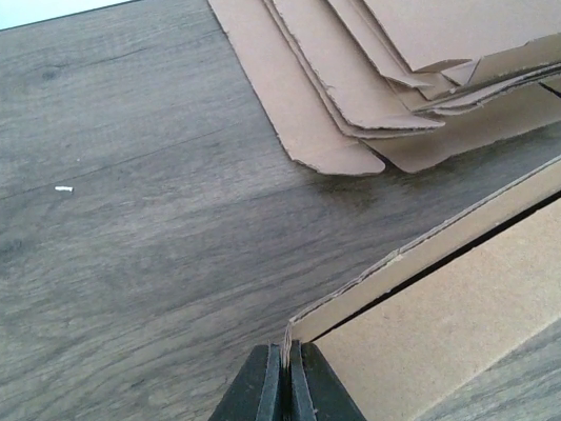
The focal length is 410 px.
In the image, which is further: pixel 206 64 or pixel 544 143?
pixel 206 64

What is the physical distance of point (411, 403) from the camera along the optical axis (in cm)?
10.3

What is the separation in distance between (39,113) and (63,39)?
10.6 cm

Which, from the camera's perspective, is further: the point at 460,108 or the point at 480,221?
the point at 460,108

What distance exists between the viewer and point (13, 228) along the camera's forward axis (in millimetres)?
304

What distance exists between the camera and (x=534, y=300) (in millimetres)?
114

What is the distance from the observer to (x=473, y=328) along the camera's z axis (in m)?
0.111

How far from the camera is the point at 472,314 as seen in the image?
0.113 metres

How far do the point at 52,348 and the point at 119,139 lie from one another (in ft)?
0.572

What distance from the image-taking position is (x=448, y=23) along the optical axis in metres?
0.400

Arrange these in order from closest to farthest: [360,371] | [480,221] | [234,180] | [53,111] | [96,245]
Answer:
[360,371], [480,221], [96,245], [234,180], [53,111]

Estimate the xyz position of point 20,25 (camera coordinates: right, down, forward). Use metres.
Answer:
(-0.293, -0.208, 0.466)

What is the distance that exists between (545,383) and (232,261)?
207 millimetres

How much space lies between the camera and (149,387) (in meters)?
0.242

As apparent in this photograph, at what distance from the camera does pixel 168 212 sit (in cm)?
30.9

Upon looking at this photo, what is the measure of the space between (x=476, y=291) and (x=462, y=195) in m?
0.211

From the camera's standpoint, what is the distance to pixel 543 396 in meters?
0.233

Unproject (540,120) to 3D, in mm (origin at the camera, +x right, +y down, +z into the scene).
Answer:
(207, -72, 325)

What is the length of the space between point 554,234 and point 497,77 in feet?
0.823

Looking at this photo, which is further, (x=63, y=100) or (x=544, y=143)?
(x=63, y=100)

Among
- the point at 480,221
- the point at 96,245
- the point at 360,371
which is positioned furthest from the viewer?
the point at 96,245

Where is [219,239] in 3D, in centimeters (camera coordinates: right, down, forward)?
(-4.3, 2.1, 29.5)

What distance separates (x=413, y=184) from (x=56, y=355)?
27.2 cm
